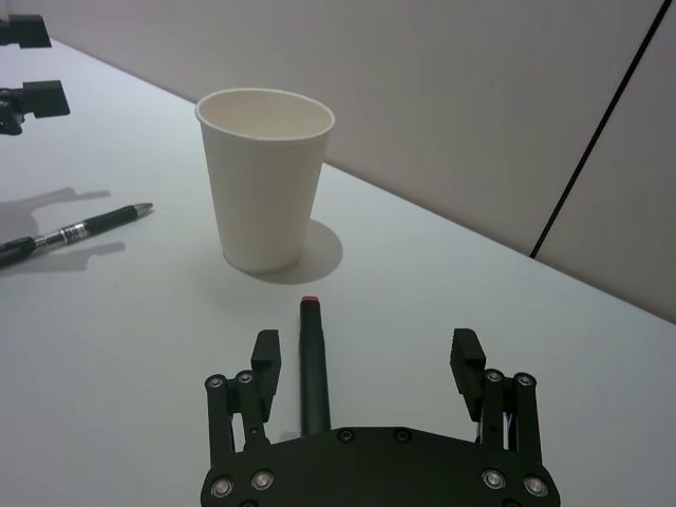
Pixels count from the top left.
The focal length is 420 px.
Q: Work out how far the spot at pixel [595, 222] is from the camera's viewpoint.
A) 0.164 meters
B) 0.343 meters
A: B) 0.343 meters
Q: Is the spot at pixel [593, 274] nearer to the point the photo was taken from than the barrel near [313, 371]?
A) Yes
B) No
A: B) No
Q: Check whether the distance from the camera to the spot at pixel [475, 168] is below 0.3 meters.
A) No
B) Yes
A: A) No
